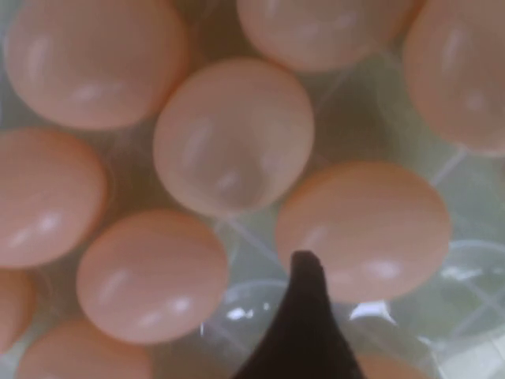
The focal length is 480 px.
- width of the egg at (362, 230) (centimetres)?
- Around 5.4 centimetres, I'd say.
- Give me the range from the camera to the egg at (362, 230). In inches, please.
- Close to 5.6 inches.
